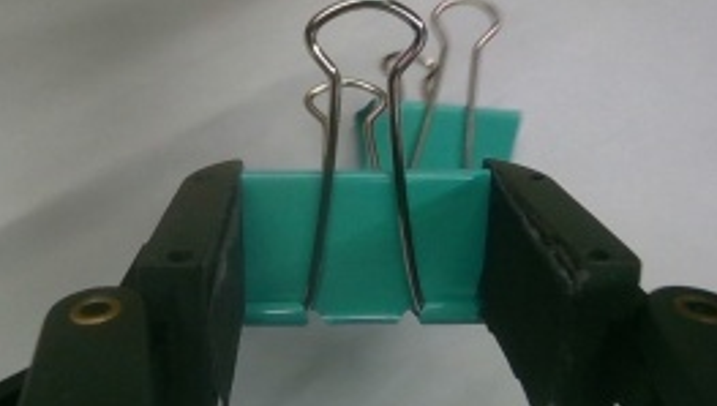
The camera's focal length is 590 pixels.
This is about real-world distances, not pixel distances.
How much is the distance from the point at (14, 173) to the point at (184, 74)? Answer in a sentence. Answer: The Euclidean distance from the point at (14, 173) to the point at (184, 74) measures 2.0 inches.
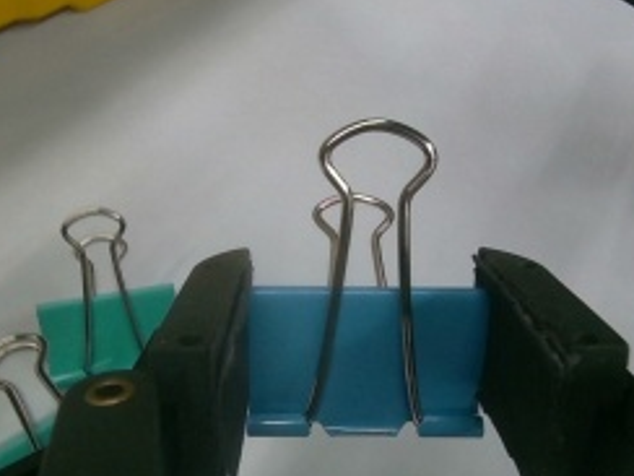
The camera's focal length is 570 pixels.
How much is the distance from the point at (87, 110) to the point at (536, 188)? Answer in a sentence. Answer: The Euclidean distance from the point at (87, 110) to the point at (536, 188) measures 8.2 inches.
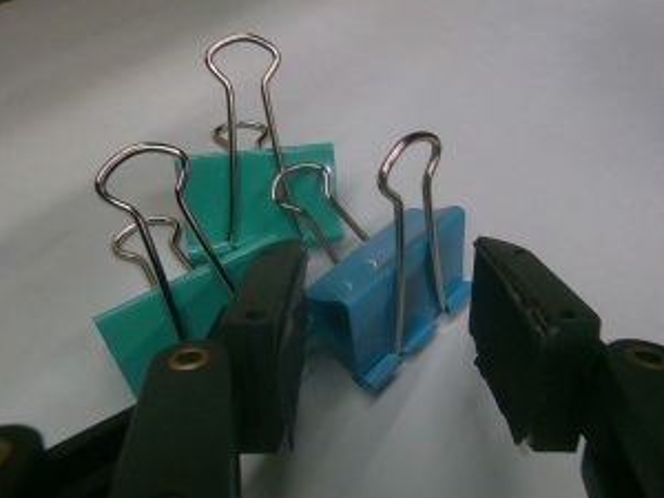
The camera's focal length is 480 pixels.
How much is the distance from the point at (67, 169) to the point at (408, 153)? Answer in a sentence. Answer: The Euclidean distance from the point at (67, 169) to the point at (408, 153) measures 4.2 inches.
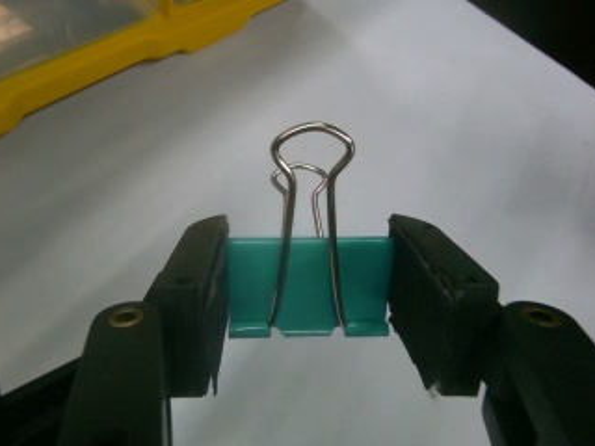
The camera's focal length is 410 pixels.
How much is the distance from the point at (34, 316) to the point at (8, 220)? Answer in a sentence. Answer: The Euclidean distance from the point at (34, 316) to the point at (8, 220) measures 1.9 inches.
